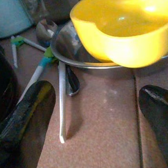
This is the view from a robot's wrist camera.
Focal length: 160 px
Input: Distance of the spoon seen at (71, 80) relative to the spot at pixel (35, 50)? Roughly is fine.
Output: 0.11 m
Input: Distance of the spot at pixel (34, 15) relative to the spot at pixel (140, 136)? Roughly is fine.
Output: 0.30 m
Input: Distance of the spot at pixel (95, 156) relative to the spot at pixel (135, 89)? Roughly is fine.
Output: 0.06 m
Input: Distance of the spot at pixel (144, 128) relative to the spot at pixel (44, 22)? Roughly is fine.
Output: 0.23 m
Input: Determine whether the spoon seen at (71, 80) is located at a distance greater than 0.1 m from the camera. (yes/no)
Output: yes
